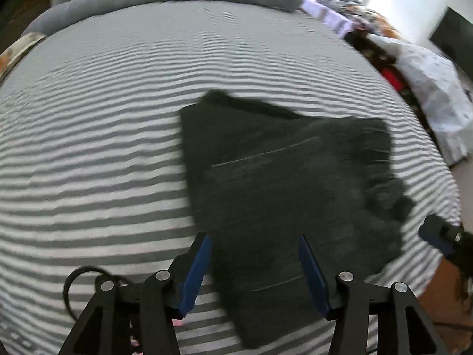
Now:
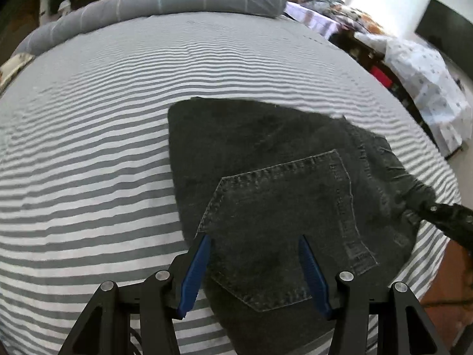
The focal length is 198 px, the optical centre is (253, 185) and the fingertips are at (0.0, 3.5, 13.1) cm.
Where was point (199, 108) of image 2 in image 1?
[216, 103]
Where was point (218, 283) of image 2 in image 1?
[220, 275]
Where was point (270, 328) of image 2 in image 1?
[270, 319]
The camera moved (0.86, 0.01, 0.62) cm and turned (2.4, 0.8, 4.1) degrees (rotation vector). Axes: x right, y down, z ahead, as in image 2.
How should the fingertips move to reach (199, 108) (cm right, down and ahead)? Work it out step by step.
Same point in image 1: (216, 103)
Lens distortion: small
Without the rotation = (216, 103) rotated by (-2.4, -0.8, -4.1) degrees = (208, 115)
Parallax in x = 208 − 199 = 9 px, too small to triangulate
Depth by eye ≈ 20.3 cm
Right of the camera ≈ -6.0 cm
Down from the camera ≈ -8.5 cm
From the fingertips = (right, down, depth) − fingertips = (-6.0, -8.5, 20.3) − (0.0, 3.5, 13.1) = (-6.0, -12.0, 7.2) cm
Would the fingertips close on that exact spot? no
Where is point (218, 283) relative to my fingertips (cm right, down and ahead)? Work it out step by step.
Same point in image 1: (220, 275)
Lens distortion: too large to triangulate
Depth by eye ≈ 12.9 cm
Right of the camera ≈ -2.5 cm
Down from the camera ≈ 7.1 cm
From the fingertips = (right, down, depth) − fingertips = (-2.5, 7.1, 12.9) − (0.0, 3.5, 13.1) = (-2.5, 3.6, -0.2) cm
Would the fingertips close on that exact spot? no
